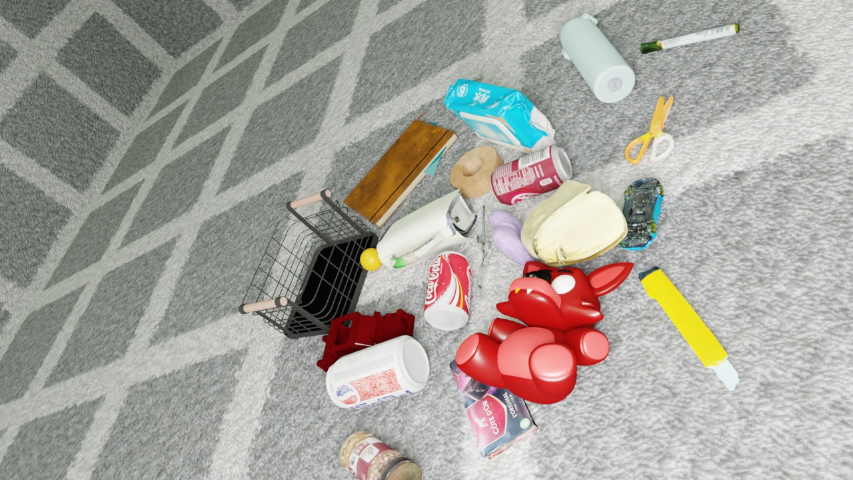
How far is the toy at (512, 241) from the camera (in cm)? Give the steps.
Opposite edges: (500, 210), (519, 264)
Actual size across the view ≈ 8.1 cm
Size in pixels = sqrt((519 - 500)^2 + (264 - 210)^2) = 57 px
Focal length ≈ 610 px
Distance = focal length * actual size / size in pixels = 610 * 8.1 / 57 = 86.7 cm
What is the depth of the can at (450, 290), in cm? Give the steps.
Opposite edges: (452, 251), (445, 330)
Actual size across the view ≈ 11.5 cm
Size in pixels = sqrt((452 - 445)^2 + (330 - 251)^2) = 79 px
Distance = focal length * actual size / size in pixels = 610 * 11.5 / 79 = 88.8 cm
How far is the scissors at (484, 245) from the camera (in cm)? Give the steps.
Opposite edges: (484, 204), (481, 293)
Actual size across the view ≈ 12.7 cm
Size in pixels = sqrt((484 - 481)^2 + (293 - 204)^2) = 89 px
Distance = focal length * actual size / size in pixels = 610 * 12.7 / 89 = 87.0 cm
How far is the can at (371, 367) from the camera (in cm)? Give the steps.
Opposite edges: (326, 386), (428, 358)
Actual size across the view ≈ 15.0 cm
Size in pixels = sqrt((428 - 326)^2 + (386 - 358)^2) = 106 px
Distance = focal length * actual size / size in pixels = 610 * 15.0 / 106 = 86.3 cm
